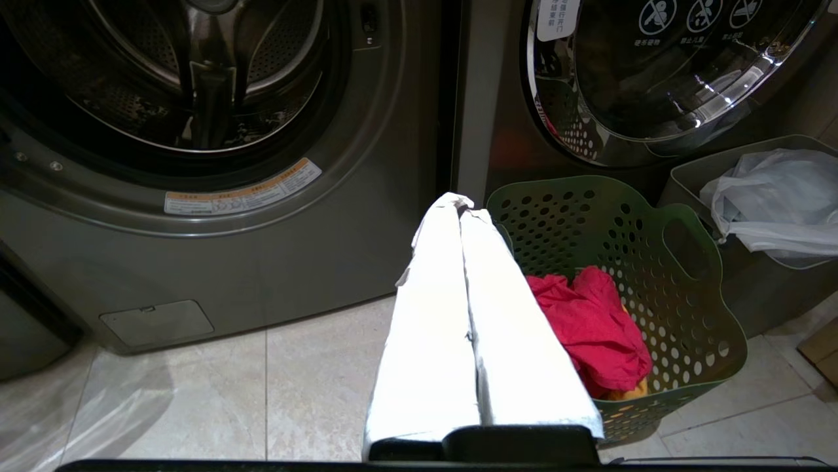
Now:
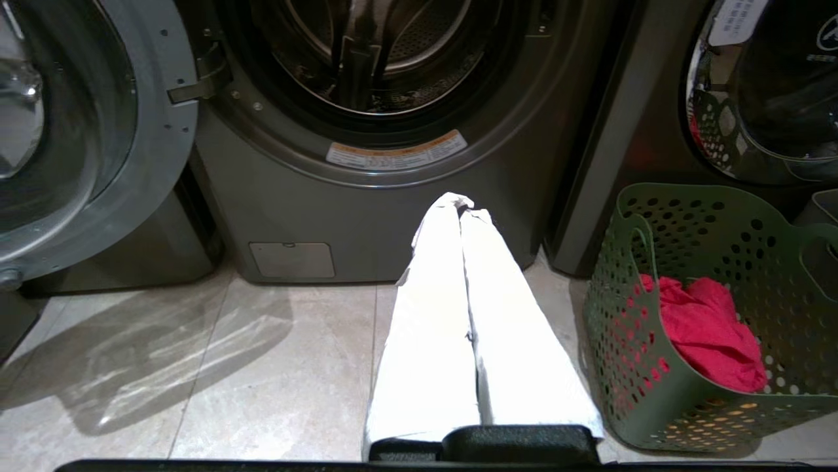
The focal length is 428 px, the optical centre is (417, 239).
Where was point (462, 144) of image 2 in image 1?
[316, 171]
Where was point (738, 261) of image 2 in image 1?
[617, 245]
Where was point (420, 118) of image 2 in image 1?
[266, 150]
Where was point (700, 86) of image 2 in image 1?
[544, 80]
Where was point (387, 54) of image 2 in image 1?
[245, 75]
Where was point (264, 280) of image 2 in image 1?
[134, 350]
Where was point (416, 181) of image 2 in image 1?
[278, 217]
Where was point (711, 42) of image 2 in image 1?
[540, 38]
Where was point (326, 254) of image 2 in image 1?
[197, 309]
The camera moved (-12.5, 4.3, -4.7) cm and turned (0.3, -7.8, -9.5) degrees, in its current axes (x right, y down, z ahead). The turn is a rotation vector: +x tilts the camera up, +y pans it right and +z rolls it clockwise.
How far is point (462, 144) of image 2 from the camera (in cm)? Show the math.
Same point in image 1: (316, 171)
Lens distortion: small
With the camera's turn undone = (316, 171) rotated by (-0.3, 7.8, 9.5) degrees = (388, 164)
Parallax in x = 388 - 462 = -74 px
Pixels from centre = 388 - 417 = -29 px
Depth = (focal length * move right - pixels from centre * move ahead) / parallax = (428 * (-12.5) - (-29) * (-4.7)) / (-74) = (-5350 - 136.3) / (-74) = -5486.3 / (-74) = 74.1 cm
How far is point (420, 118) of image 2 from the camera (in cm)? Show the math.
Same point in image 1: (266, 150)
Lens distortion: small
With the camera's turn undone = (266, 150) rotated by (-0.3, 7.8, 9.5) degrees = (344, 137)
Parallax in x = 344 - 420 = -76 px
Pixels from centre = 344 - 417 = -73 px
Depth = (focal length * move right - pixels from centre * move ahead) / parallax = (428 * (-12.5) - (-73) * (-4.7)) / (-76) = (-5350 - 343.1) / (-76) = -5693.1 / (-76) = 74.9 cm
